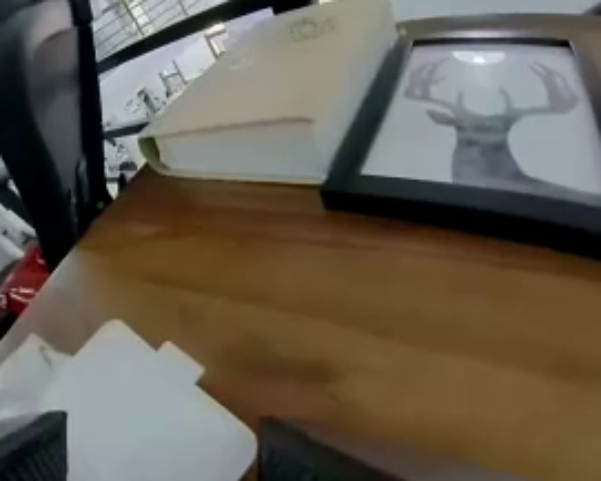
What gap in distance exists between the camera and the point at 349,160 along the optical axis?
0.636ft

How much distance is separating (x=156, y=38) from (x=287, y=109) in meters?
0.512

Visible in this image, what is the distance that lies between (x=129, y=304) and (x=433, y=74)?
25.8 cm

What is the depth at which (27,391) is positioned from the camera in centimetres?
11.3

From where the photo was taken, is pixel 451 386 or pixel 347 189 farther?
pixel 347 189

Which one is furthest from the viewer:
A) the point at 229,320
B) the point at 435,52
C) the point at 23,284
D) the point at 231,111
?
the point at 23,284

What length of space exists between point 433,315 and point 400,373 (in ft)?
0.090

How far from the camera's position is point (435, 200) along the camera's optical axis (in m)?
0.160

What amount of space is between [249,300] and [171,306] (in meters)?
0.045

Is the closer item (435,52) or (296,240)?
(296,240)

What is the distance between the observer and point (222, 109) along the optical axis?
211 mm

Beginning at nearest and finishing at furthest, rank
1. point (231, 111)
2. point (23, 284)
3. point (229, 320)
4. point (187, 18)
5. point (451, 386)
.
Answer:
1. point (451, 386)
2. point (229, 320)
3. point (231, 111)
4. point (187, 18)
5. point (23, 284)

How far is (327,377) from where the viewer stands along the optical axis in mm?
131

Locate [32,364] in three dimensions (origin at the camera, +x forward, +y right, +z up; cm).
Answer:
(12.2, -12.6, -6.3)

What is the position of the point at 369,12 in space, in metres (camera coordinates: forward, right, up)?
(0.262, 0.068, 0.184)

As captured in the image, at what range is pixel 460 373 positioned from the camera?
12.3cm

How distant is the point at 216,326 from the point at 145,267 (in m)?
0.075

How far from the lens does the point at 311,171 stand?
0.199m

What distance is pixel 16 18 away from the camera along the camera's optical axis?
0.180m

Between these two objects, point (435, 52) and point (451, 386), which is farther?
point (435, 52)

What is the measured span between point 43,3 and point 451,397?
0.416 meters

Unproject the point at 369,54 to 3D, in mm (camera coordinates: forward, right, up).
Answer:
(240, 56, 132)

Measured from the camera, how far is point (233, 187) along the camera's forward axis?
22.7 cm
